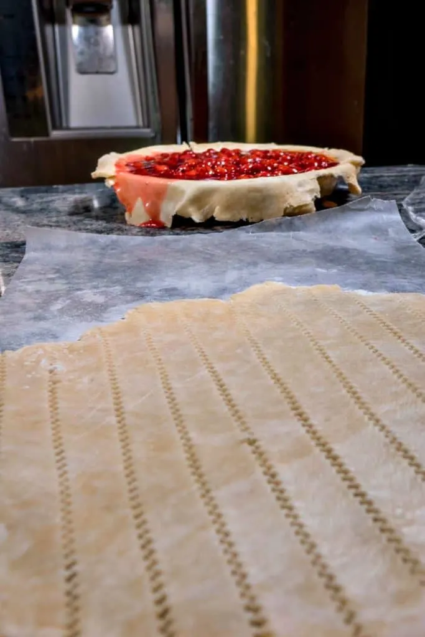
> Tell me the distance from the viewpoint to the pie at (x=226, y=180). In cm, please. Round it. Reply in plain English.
The pie at (x=226, y=180) has a depth from the camera of 88 cm.
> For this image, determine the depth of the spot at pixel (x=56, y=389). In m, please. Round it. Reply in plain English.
The depth of the spot at pixel (x=56, y=389) is 0.58 m.
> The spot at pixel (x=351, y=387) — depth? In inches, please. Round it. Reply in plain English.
The spot at pixel (x=351, y=387) appears at a camera distance of 23 in.
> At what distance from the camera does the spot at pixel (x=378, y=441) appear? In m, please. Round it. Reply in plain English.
The spot at pixel (x=378, y=441) lies at roughly 0.54 m from the camera.
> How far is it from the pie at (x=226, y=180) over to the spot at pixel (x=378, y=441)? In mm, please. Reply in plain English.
Measured in 3D, the distance from the pie at (x=226, y=180) to the spot at pixel (x=378, y=441) is 408 mm.
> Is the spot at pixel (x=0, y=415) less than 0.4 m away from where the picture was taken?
no
